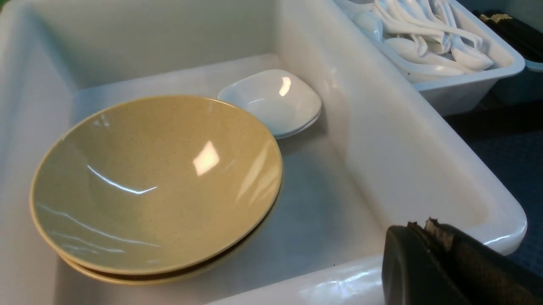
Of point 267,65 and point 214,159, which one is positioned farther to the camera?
point 267,65

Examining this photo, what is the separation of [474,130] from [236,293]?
0.374 m

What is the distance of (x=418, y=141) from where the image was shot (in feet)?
1.063

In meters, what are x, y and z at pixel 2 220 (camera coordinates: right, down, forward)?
(-0.228, 0.053, 0.323)

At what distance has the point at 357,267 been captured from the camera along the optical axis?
0.235 m

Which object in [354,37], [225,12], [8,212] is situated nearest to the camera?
[8,212]

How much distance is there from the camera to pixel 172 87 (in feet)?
1.973

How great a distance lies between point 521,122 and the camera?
20.54 inches

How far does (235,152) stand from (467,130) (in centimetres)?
31.5

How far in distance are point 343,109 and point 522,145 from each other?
242mm

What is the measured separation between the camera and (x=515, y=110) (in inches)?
20.93

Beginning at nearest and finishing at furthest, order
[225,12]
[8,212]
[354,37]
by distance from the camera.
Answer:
[8,212], [354,37], [225,12]

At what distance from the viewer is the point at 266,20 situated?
0.615m

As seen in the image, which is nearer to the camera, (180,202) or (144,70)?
(180,202)

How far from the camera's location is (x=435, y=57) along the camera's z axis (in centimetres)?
50.3

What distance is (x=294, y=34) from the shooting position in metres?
0.563

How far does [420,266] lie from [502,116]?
1.717 ft

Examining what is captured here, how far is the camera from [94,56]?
1.909 ft

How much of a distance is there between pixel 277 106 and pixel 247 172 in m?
0.172

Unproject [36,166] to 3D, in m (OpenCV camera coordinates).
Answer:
(-0.250, 0.010, 0.406)

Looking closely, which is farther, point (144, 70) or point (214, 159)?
point (144, 70)

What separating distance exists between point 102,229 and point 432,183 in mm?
304

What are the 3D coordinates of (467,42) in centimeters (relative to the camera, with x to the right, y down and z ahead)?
(26.3, -15.5, 52.3)
